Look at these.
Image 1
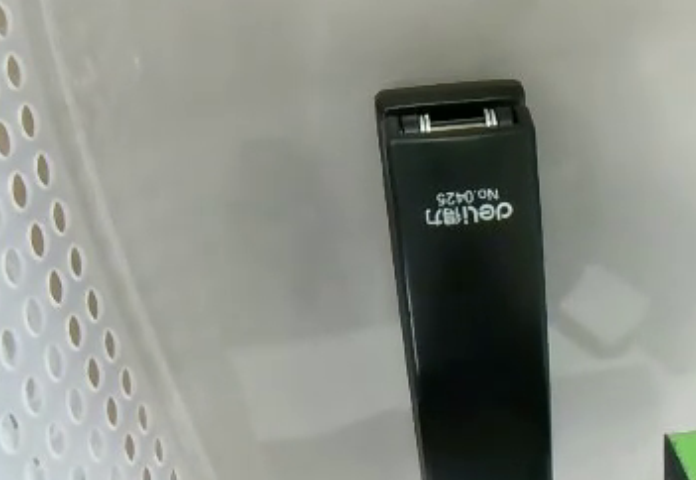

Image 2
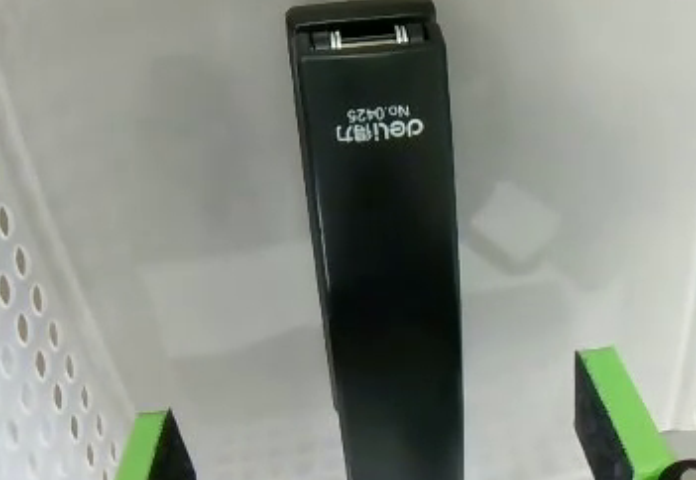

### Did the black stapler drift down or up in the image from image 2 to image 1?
Down

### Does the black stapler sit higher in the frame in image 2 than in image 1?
Yes

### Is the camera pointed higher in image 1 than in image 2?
Yes

